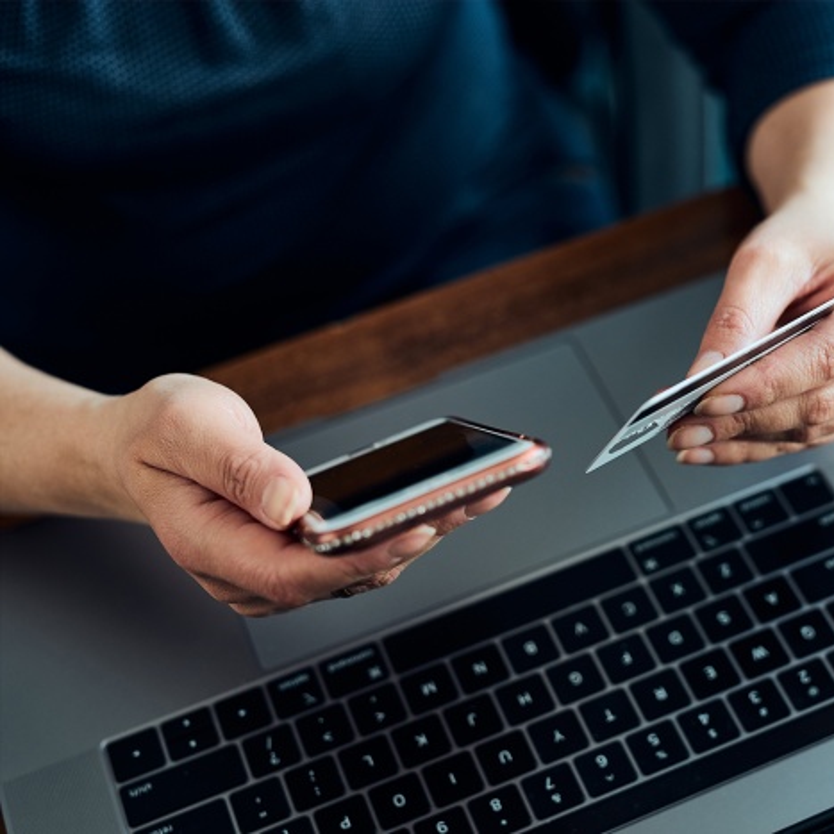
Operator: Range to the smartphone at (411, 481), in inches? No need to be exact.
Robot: 23 inches.
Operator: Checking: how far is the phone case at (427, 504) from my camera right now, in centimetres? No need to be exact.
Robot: 57 centimetres.
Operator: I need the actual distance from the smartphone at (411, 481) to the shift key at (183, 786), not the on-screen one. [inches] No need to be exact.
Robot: 6 inches.
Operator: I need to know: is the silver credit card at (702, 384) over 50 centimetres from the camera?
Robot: Yes.
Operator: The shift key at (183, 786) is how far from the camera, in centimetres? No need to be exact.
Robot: 64 centimetres.
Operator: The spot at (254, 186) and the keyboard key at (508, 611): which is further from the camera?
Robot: The spot at (254, 186).
